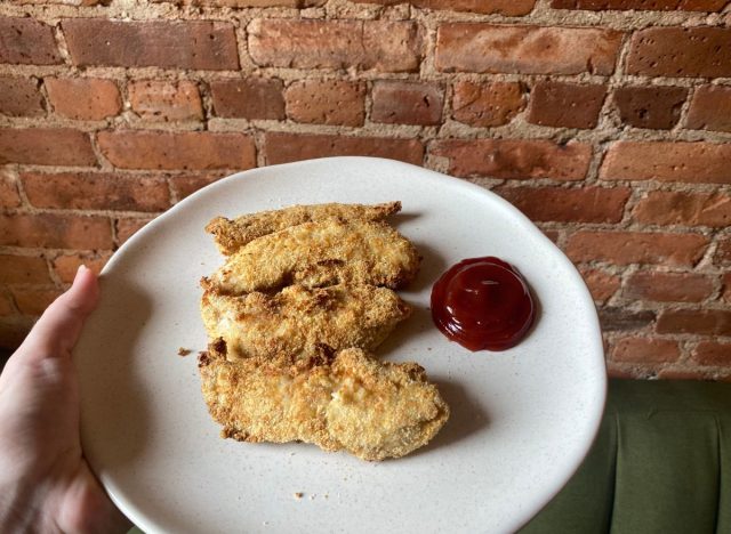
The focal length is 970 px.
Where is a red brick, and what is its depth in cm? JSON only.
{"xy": [525, 48], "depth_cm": 107.3}
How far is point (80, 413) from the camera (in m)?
0.882
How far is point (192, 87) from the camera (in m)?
1.137
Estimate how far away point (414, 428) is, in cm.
85.3
